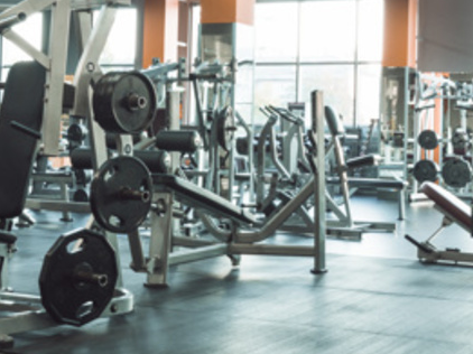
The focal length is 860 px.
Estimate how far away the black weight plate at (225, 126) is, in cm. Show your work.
Endpoints: (225, 106), (226, 151)
True size ≈ 30.1 cm
Size in the image = √((226 − 225)² + (151 − 106)²) = 45 px
Distance from the camera = focal length × true size ÷ size in the image = 860 × 30.1 ÷ 45 = 575.2 cm
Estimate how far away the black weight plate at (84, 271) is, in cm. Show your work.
Endpoints: (81, 228), (81, 327)
True size ≈ 35.3 cm
Size in the image = 327 − 228 = 99 px
Distance from the camera = focal length × true size ÷ size in the image = 860 × 35.3 ÷ 99 = 306.6 cm
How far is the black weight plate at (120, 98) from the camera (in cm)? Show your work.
Endpoints: (92, 102), (157, 102)
True size ≈ 24.2 cm
Size in the image = 157 − 92 = 65 px
Distance from the camera = focal length × true size ÷ size in the image = 860 × 24.2 ÷ 65 = 320.2 cm
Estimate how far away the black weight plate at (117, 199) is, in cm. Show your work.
Endpoints: (121, 155), (121, 233)
True size ≈ 29.6 cm
Size in the image = 233 − 155 = 78 px
Distance from the camera = focal length × true size ÷ size in the image = 860 × 29.6 ÷ 78 = 326.4 cm
